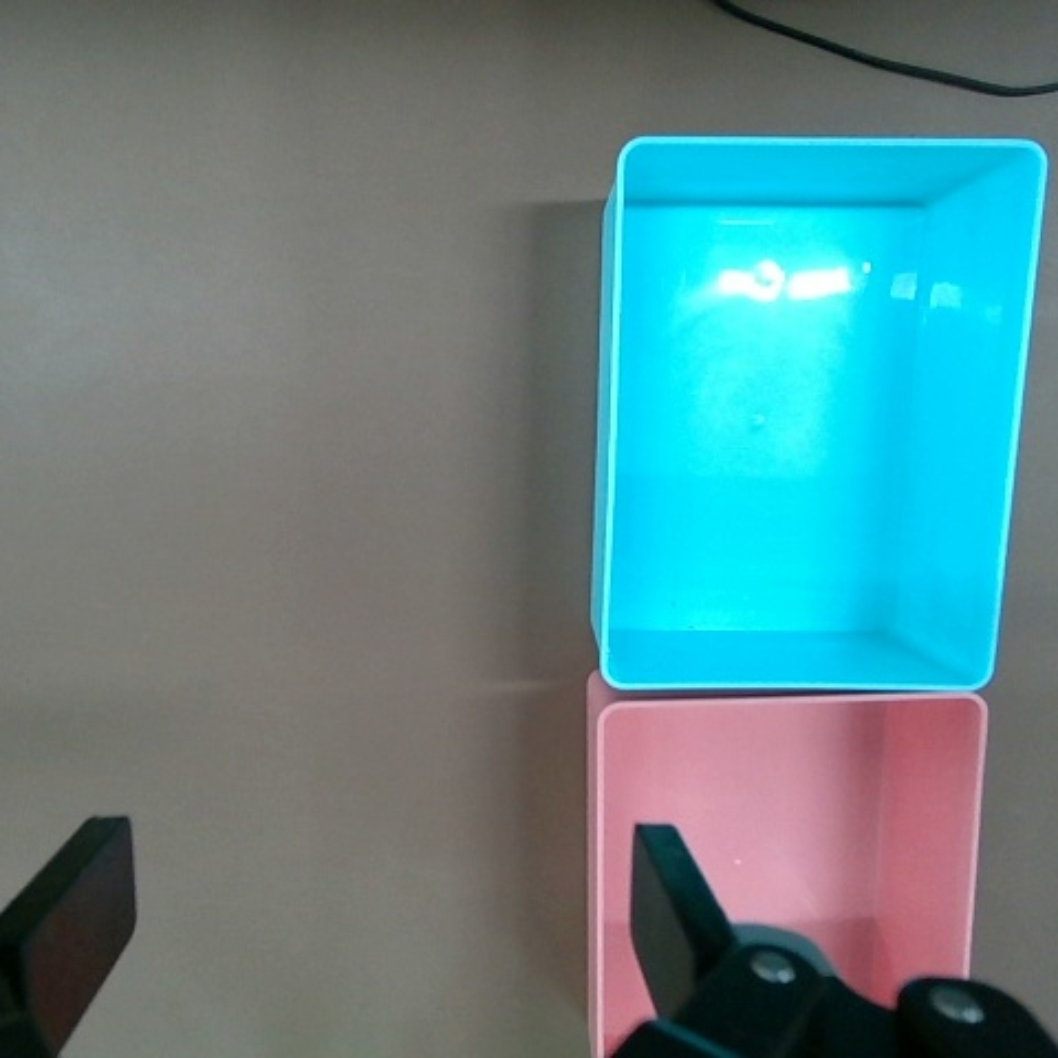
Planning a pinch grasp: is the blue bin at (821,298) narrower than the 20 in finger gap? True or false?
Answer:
True.
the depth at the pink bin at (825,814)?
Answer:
I'd estimate 63.3 cm.
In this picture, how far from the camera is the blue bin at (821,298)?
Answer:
Its depth is about 58.4 cm.
